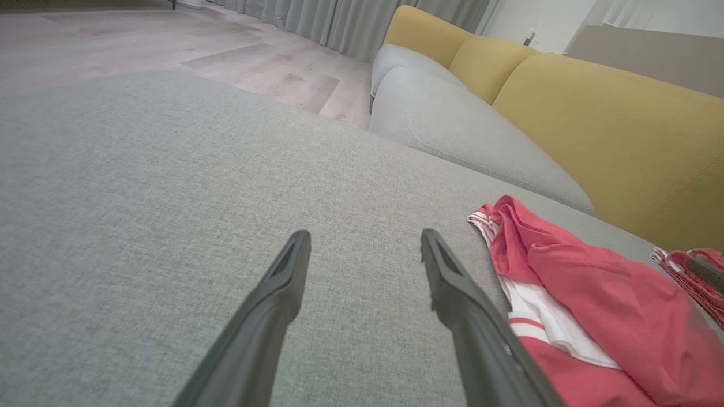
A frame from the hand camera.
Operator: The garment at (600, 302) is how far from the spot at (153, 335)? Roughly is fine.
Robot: 0.28 metres
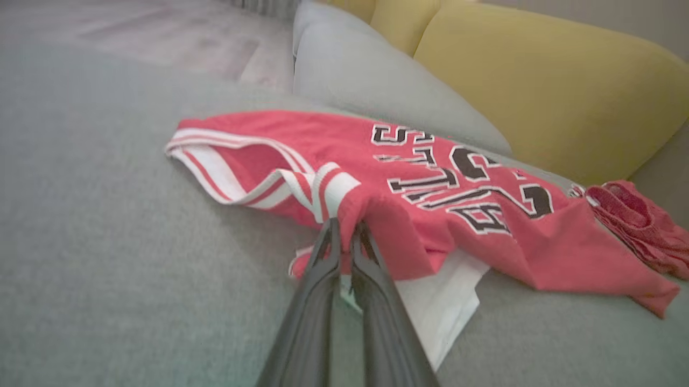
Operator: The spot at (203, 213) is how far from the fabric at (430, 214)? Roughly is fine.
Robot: 0.14 metres
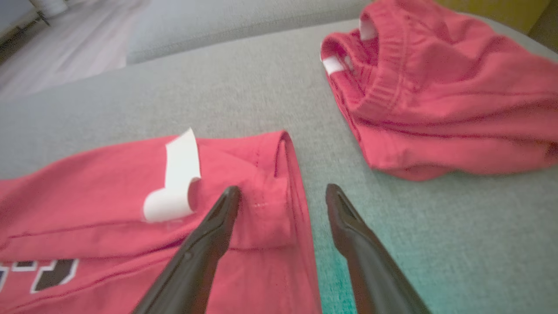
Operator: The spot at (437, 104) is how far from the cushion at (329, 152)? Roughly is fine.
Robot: 0.07 metres
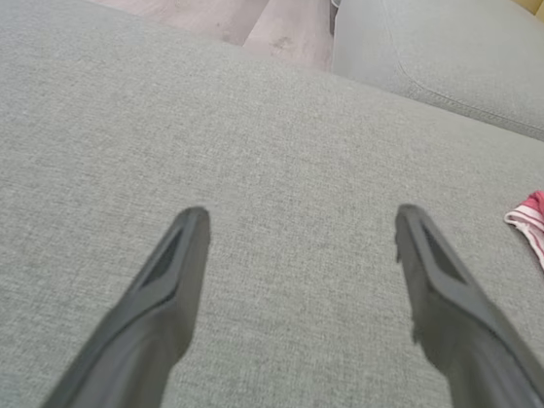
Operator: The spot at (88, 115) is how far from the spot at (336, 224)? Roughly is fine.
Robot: 0.15 metres
